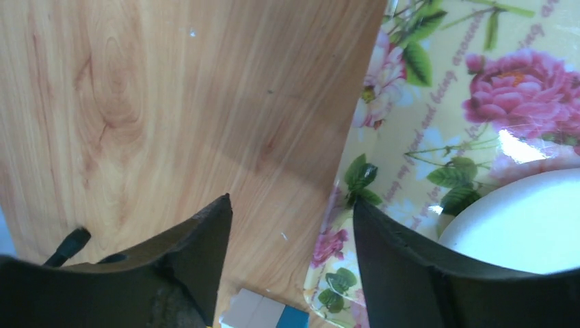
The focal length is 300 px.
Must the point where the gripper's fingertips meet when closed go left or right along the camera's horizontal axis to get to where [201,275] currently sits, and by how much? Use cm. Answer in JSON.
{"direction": "left", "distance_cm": 2.8}

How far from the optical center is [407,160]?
13.2cm

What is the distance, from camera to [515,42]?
96 millimetres

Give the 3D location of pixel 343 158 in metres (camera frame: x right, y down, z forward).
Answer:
(0.022, -0.004, 0.137)

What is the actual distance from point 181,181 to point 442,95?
0.16 meters

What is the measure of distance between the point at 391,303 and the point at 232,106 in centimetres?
11.7

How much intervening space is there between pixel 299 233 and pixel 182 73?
11.3 centimetres

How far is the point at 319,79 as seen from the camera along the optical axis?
0.427ft

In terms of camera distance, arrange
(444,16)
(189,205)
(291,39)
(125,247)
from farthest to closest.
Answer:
(125,247)
(189,205)
(291,39)
(444,16)

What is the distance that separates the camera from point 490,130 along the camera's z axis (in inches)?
4.40

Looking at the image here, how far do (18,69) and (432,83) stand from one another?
267 mm

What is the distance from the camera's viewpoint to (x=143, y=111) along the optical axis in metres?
0.18

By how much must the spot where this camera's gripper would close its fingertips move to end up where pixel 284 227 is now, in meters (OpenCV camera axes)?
(-0.006, 0.021, 0.036)

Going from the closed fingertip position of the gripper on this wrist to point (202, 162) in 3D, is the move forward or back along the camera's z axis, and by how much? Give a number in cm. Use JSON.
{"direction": "forward", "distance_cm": 3.4}

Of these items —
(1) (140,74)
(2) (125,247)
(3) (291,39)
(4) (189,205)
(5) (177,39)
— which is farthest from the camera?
(2) (125,247)

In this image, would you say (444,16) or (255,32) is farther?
(255,32)

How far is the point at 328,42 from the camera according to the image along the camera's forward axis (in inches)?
4.76

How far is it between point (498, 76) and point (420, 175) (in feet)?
0.16

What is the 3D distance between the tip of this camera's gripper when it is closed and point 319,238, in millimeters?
28

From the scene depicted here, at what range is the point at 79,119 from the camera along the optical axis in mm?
208

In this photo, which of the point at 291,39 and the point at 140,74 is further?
the point at 140,74

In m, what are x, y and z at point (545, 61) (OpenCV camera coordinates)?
(0.082, -0.034, 0.095)

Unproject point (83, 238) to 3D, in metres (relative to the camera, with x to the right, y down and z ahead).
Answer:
(-0.209, 0.071, 0.289)

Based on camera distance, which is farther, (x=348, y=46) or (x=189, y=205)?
(x=189, y=205)

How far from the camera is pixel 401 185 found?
140mm

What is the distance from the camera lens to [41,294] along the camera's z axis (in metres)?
0.04

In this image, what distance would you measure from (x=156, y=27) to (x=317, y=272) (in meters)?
0.16
